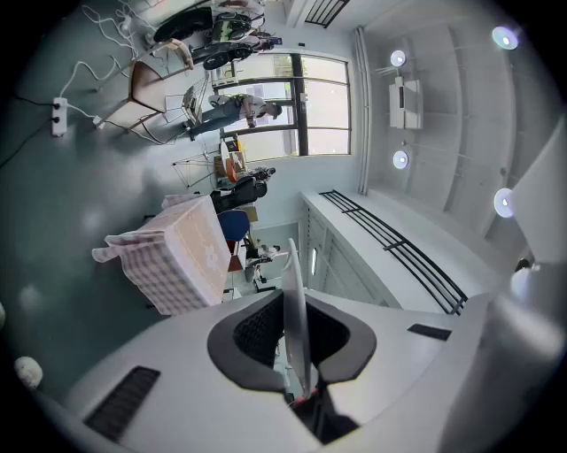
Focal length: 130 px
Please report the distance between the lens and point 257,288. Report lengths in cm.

612.3 cm

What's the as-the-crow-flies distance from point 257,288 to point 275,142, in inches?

246.5 in

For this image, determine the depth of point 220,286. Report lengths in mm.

814 mm

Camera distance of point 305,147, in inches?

150.9 in

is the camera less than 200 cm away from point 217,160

No

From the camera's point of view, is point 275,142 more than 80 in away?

Yes

